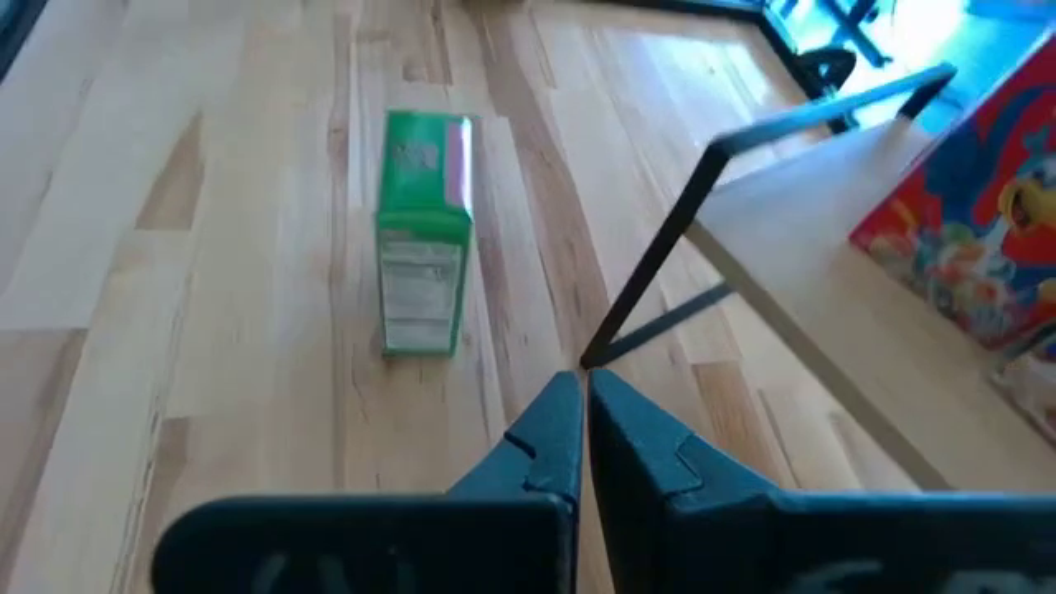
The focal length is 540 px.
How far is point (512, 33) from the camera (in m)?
0.550
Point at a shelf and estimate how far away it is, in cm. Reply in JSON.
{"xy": [827, 282], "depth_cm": 22.1}
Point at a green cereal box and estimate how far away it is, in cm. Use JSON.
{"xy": [426, 231], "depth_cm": 22.9}
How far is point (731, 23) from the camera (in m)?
0.679
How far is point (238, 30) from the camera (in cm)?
45.8
